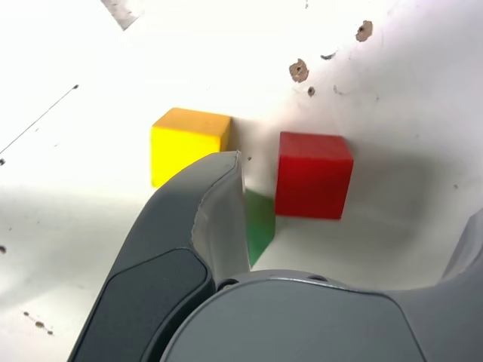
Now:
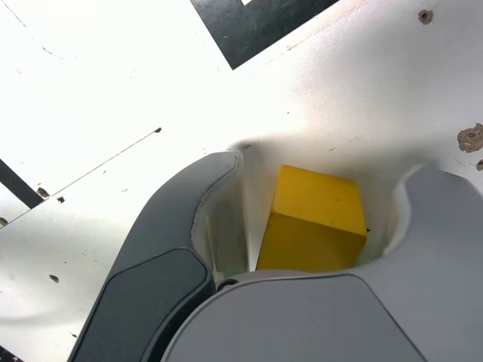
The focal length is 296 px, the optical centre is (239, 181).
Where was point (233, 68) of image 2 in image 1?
[124, 28]
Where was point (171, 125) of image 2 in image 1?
[87, 80]
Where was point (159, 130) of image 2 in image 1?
[77, 86]
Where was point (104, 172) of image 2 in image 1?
[36, 130]
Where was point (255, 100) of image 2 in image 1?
[144, 55]
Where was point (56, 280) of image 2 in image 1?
[4, 251]
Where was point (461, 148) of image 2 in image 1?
[294, 80]
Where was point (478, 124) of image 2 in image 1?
[299, 59]
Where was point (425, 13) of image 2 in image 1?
out of view
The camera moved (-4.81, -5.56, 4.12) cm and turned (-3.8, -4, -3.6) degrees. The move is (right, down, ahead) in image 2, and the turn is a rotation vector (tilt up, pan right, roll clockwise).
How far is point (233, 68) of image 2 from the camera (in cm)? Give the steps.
In image 1: (124, 28)
Lens distortion: small
With the camera's turn undone = (124, 28) rotated by (3.8, 4, 3.6) degrees = (154, 0)
Parallax in x = 154 − 233 = -79 px
Pixels from centre = 154 − 239 = -85 px
Depth = (focal length × move right − pixels from centre × move ahead) / parallax = (296 × (-4.81) − (-85) × 4.12) / (-79) = (-1423.76 − (-350.2)) / (-79) = -1073.56 / (-79) = 13.6 cm
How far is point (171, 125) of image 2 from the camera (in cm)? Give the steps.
In image 1: (87, 80)
Lens distortion: small
With the camera's turn undone = (87, 80) rotated by (3.8, 4, 3.6) degrees = (116, 52)
Parallax in y = 52 − 125 = -73 px
Pixels from centre = 52 − 181 = -129 px
Depth = (focal length × move down − pixels from centre × move ahead) / parallax = (296 × (-5.56) − (-129) × 4.12) / (-73) = (-1645.76 − (-531.48)) / (-73) = -1114.28 / (-73) = 15.3 cm
